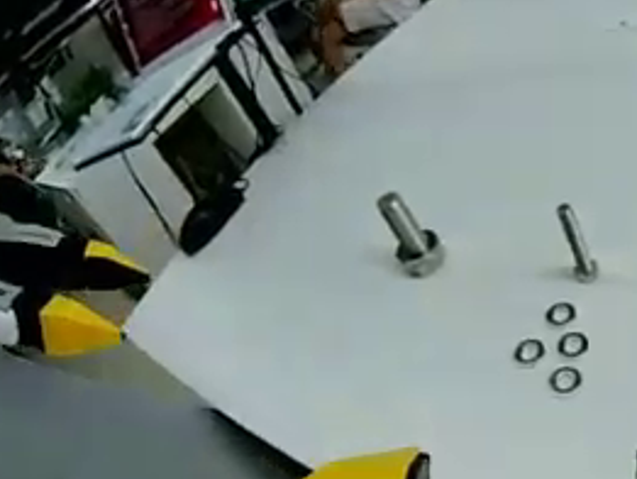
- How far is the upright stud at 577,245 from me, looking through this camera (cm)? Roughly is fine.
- 29 cm
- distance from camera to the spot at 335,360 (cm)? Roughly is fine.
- 39 cm
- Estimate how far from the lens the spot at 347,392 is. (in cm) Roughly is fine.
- 36 cm
